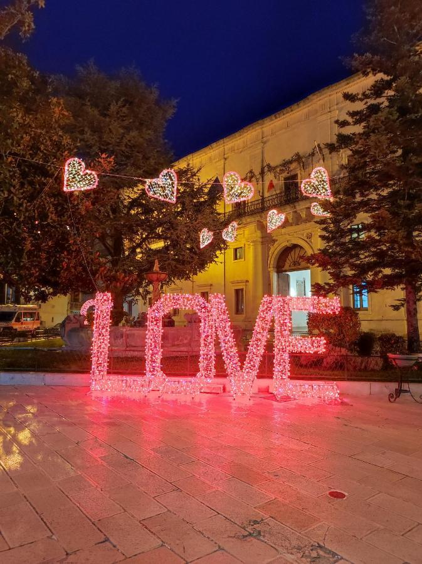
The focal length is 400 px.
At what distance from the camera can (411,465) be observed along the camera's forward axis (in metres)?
4.85

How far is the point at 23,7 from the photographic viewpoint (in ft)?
26.1

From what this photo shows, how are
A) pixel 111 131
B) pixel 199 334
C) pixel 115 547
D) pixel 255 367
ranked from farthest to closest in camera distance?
pixel 111 131
pixel 199 334
pixel 255 367
pixel 115 547

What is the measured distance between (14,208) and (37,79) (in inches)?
200

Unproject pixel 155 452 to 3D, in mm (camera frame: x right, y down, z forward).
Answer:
(-726, 2241, 5258)

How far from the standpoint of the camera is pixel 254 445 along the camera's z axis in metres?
5.61

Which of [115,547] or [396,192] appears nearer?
[115,547]

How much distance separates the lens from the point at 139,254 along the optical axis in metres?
21.9

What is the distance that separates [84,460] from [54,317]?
36.3 m

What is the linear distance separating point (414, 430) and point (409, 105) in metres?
9.15

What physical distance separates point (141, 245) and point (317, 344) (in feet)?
43.9

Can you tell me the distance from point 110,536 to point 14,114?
28.9 ft

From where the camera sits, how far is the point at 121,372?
36.5 ft

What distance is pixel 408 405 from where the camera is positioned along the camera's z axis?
27.1ft

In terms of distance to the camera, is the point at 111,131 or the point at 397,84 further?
the point at 111,131

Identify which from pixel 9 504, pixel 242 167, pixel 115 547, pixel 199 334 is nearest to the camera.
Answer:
pixel 115 547

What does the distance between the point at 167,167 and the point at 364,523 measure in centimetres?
1918

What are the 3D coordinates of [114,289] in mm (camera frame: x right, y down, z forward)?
(-4594, 373, 19000)

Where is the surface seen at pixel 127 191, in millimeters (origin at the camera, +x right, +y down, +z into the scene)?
(-4264, -4633, 20422)

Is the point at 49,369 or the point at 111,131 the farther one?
the point at 111,131

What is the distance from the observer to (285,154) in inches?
1063

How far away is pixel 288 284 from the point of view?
28562 mm

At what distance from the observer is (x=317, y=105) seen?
82.4 ft
